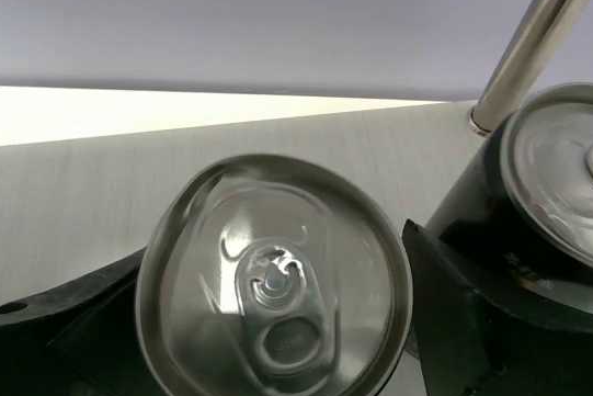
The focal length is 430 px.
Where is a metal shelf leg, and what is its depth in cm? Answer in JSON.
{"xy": [546, 18], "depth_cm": 21.8}
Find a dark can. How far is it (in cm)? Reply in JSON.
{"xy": [274, 291], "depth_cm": 8.9}
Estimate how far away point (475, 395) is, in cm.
7.9
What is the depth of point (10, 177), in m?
0.256
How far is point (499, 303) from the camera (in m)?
0.079
